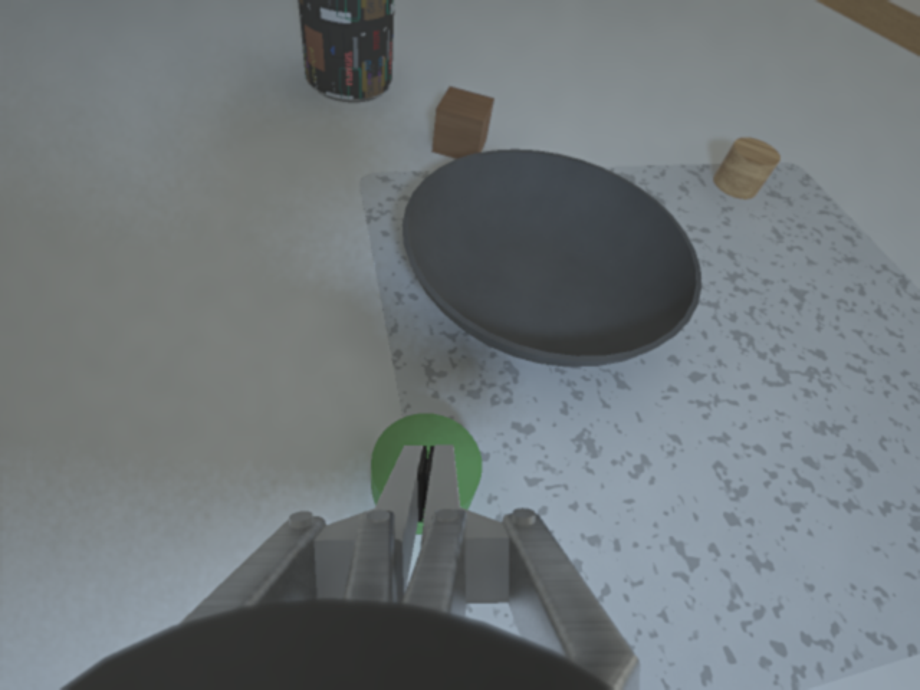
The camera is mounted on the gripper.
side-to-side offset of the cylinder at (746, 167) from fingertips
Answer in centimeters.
21 centimeters right
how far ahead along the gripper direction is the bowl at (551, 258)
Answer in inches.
about 7 inches
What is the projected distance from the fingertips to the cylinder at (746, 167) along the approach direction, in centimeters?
about 23 centimeters
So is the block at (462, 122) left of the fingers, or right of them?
right
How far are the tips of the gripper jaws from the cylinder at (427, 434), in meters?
about 0.06 meters
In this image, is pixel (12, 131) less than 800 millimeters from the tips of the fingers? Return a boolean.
true
